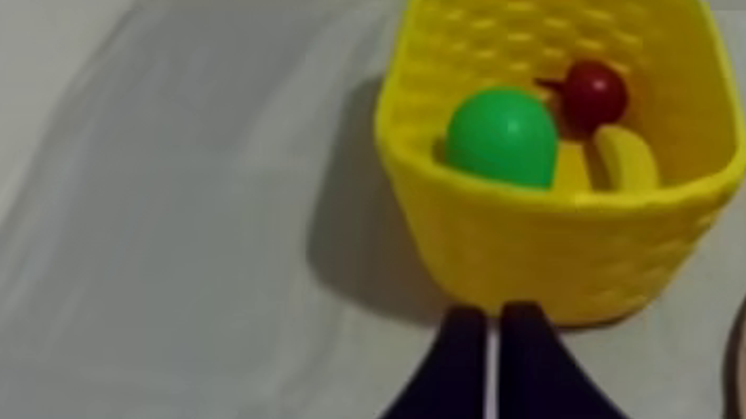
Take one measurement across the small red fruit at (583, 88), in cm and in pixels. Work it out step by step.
True size ≈ 4.5 cm
Edge pixels: (571, 67), (603, 123)
Size in the image = sqrt((603 - 571)^2 + (123 - 67)^2) = 64 px
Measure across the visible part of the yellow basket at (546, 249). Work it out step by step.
True size ≈ 18.9 cm
Edge pixels: (378, 99), (745, 180)
Size in the image = sqrt((745 - 378)^2 + (180 - 99)^2) = 376 px
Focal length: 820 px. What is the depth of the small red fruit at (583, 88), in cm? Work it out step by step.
Depth = focal length * true size / size in the image = 820 * 4.5 / 64 = 57.7 cm
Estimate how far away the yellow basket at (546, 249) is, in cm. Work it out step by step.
Depth = focal length * true size / size in the image = 820 * 18.9 / 376 = 41.2 cm
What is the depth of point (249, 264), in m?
0.48
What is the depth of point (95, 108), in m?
0.61
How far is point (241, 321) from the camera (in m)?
0.45
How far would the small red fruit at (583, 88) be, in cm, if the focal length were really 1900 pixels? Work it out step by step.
Depth = focal length * true size / size in the image = 1900 * 4.5 / 64 = 133.6 cm
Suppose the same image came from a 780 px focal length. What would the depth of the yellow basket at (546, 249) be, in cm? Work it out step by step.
Depth = focal length * true size / size in the image = 780 * 18.9 / 376 = 39.2 cm
